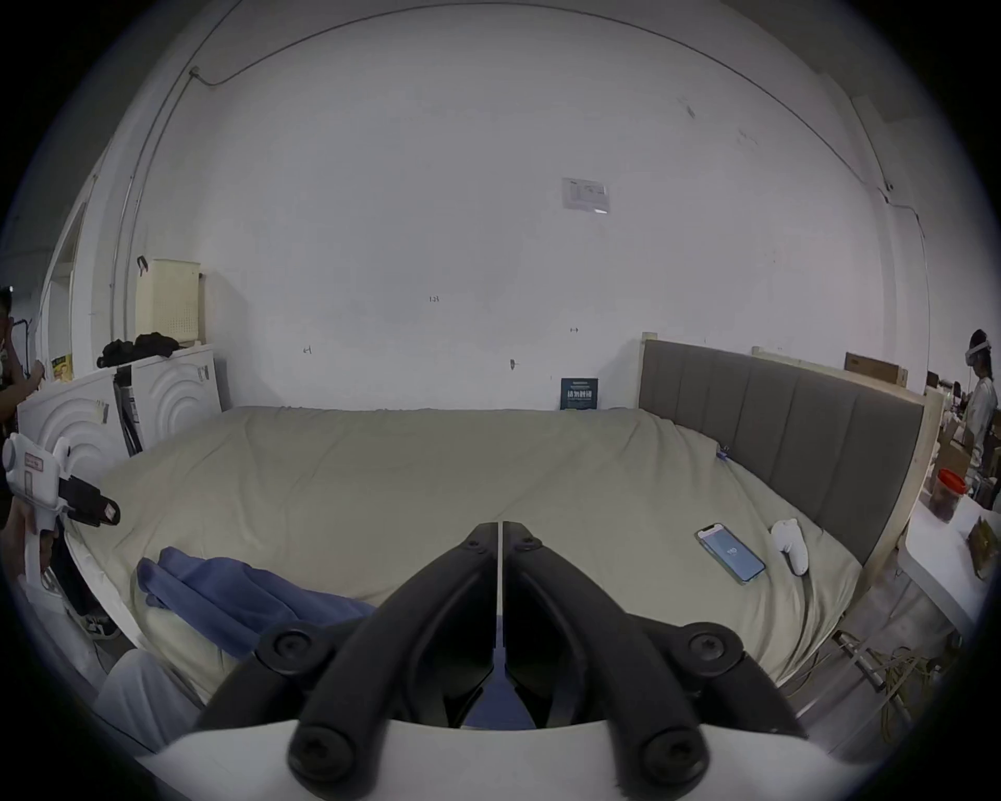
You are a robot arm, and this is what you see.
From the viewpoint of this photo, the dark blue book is 131.7cm away.
